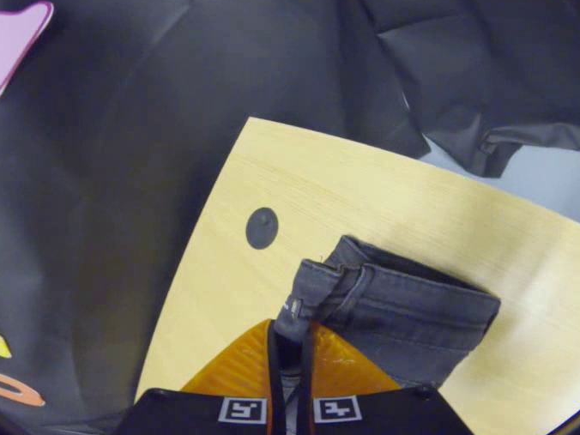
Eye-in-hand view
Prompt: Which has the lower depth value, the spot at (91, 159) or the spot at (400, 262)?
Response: The spot at (400, 262)

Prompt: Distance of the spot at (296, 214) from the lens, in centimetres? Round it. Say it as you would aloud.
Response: Thirty-one centimetres

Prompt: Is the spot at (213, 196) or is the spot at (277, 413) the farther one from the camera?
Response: The spot at (213, 196)

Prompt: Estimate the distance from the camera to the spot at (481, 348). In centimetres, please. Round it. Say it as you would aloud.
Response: Sixteen centimetres

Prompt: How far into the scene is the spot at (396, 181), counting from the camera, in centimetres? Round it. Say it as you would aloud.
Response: Twenty-four centimetres

